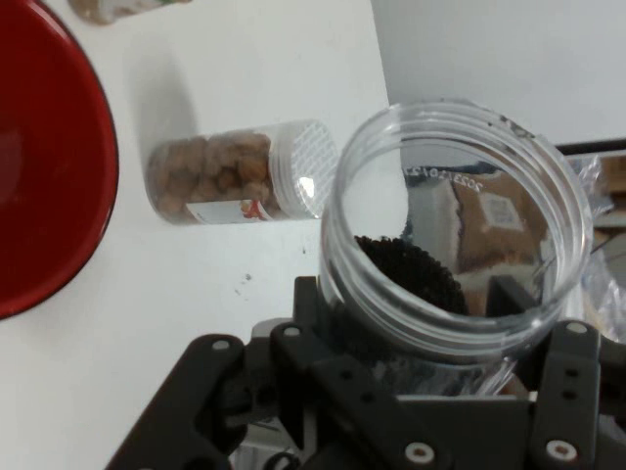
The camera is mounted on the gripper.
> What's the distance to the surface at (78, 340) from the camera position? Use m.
about 0.358 metres
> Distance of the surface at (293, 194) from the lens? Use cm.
about 35.9 centimetres
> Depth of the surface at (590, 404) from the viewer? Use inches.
about 4.3 inches
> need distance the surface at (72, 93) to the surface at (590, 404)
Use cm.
about 27.6 centimetres
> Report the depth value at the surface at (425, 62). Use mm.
about 999 millimetres
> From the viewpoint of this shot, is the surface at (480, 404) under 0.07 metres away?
no
